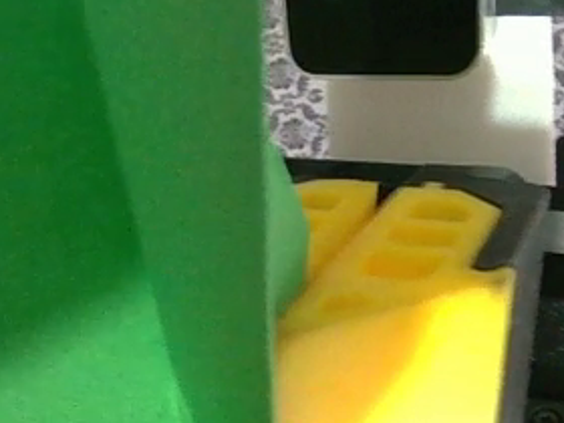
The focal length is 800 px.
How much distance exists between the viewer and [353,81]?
0.180 metres

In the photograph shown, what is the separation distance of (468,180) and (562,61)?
61.4cm

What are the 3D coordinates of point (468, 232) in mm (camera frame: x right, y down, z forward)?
(29, 4, 125)

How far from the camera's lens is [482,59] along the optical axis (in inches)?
6.66

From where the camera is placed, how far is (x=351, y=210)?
0.452ft

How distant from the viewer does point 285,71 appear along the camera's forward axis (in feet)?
2.564

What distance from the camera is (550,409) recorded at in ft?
0.518

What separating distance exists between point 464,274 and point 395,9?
0.074m

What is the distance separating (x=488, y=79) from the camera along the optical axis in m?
0.173

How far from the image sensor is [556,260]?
169 millimetres

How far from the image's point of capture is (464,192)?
14.4 cm

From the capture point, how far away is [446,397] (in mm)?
105

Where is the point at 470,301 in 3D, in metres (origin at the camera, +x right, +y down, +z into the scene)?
(0.025, 0.012, 0.106)

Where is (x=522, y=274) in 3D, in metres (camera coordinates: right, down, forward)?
(0.036, 0.010, 0.119)
